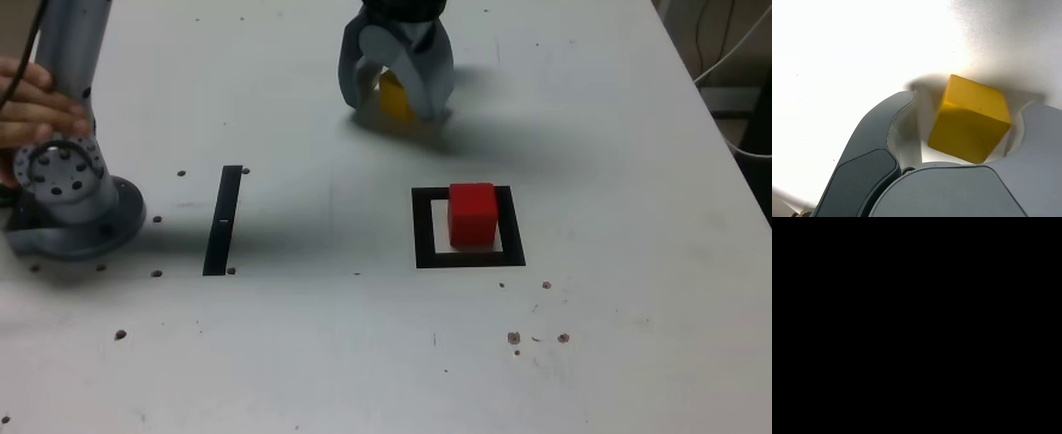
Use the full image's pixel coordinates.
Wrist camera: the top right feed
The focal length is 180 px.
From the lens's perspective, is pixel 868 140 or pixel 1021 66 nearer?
pixel 868 140

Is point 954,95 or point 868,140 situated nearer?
point 868,140

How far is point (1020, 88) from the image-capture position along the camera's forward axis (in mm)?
125

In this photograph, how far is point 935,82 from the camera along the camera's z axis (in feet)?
0.457

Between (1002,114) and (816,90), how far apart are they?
0.554 feet

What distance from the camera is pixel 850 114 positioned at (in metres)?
0.183

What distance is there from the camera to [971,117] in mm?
101

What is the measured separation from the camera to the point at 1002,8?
103mm

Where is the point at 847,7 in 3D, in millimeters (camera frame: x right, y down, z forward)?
(-48, -72, 124)

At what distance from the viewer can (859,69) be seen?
0.150m

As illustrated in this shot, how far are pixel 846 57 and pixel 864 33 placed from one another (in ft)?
0.093

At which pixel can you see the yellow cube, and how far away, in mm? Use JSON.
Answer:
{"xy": [970, 120], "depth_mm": 102}

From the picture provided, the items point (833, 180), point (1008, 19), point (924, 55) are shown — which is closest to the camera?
point (833, 180)

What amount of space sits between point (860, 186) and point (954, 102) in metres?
0.066

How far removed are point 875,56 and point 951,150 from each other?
0.091m

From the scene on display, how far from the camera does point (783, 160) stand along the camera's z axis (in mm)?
282

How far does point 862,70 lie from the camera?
5.91 inches

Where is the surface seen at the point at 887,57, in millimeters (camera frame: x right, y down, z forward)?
(-22, -40, 138)
